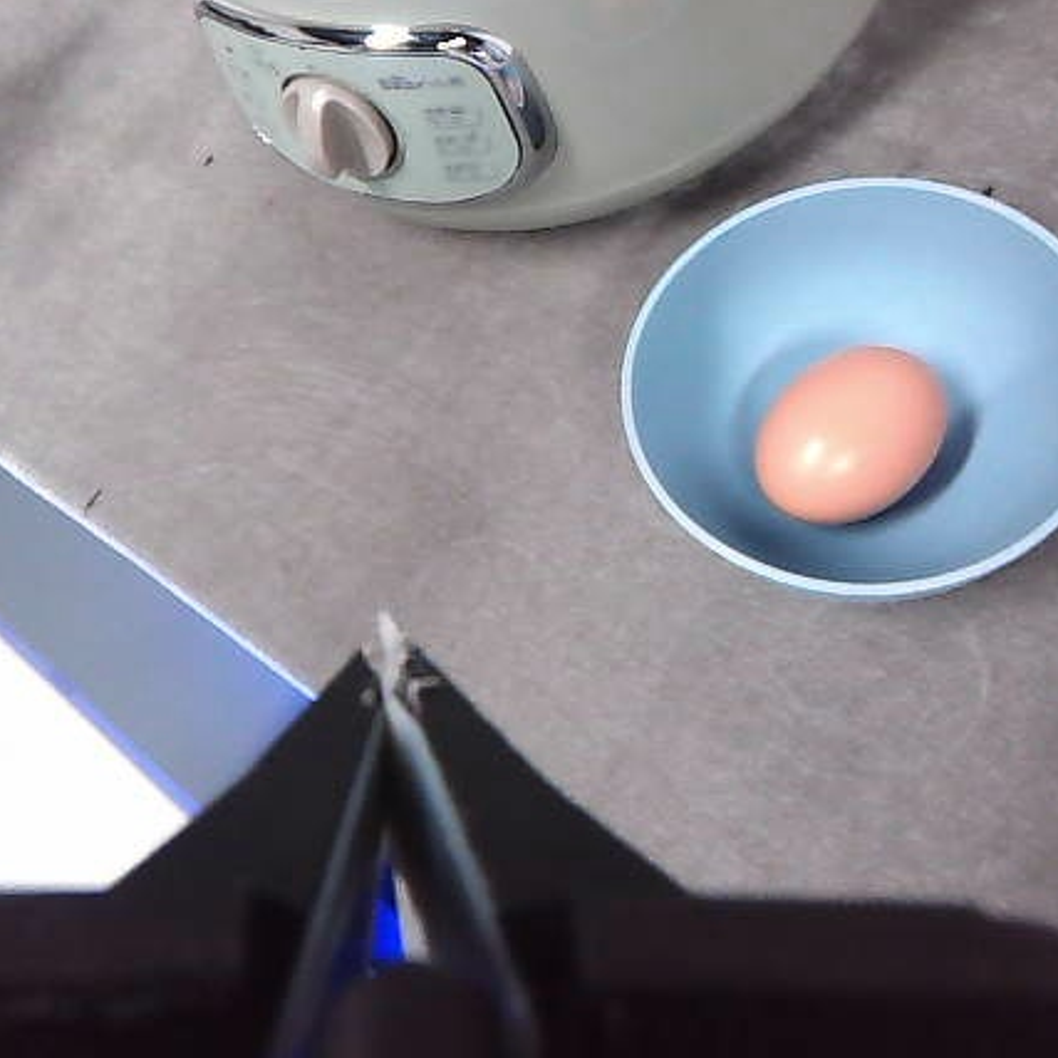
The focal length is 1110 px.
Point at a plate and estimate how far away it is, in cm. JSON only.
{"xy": [695, 365], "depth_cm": 33.6}
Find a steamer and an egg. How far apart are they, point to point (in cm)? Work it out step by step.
Steamer: pixel (620, 43), depth ~ 30.9 cm
Egg: pixel (848, 434), depth ~ 30.5 cm
Difference across the image ~ 12.4 cm
Depth difference = 30.9 - 30.5 = 0.4 cm
Straight-line distance = sqrt(difference across the image**2 + depth difference**2) = sqrt(12.4**2 + 0.4**2) = 12.4 cm
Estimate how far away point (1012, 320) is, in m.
0.312
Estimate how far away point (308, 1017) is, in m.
0.077
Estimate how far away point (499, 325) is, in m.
0.402
